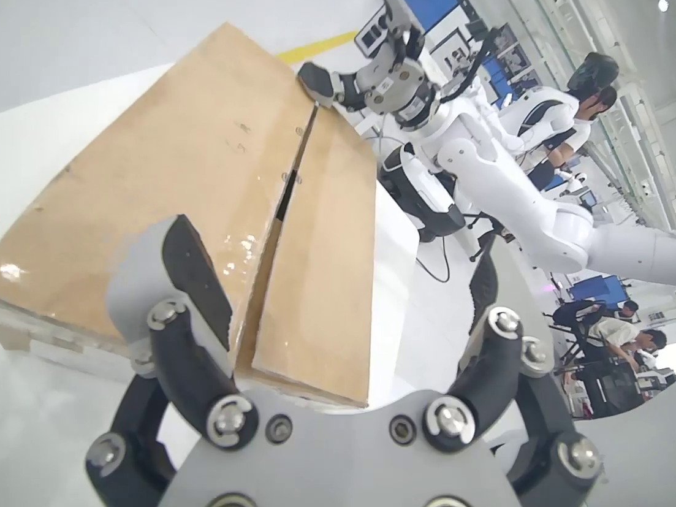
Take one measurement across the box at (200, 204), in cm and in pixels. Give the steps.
Physical size ≈ 25.1 cm
Opposite edges: (46, 186), (374, 225)
Size in the image = √((374 - 46)² + (225 - 186)²) = 330 px
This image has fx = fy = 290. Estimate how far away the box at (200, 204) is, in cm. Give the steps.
Distance from the camera = focal length × physical size / size in the image = 290 × 25.1 / 330 = 22.1 cm
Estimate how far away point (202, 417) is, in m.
0.060
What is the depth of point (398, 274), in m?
0.633
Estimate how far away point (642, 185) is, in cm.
476.7
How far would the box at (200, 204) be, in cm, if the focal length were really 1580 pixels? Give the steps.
Distance from the camera = focal length × physical size / size in the image = 1580 × 25.1 / 330 = 120.2 cm
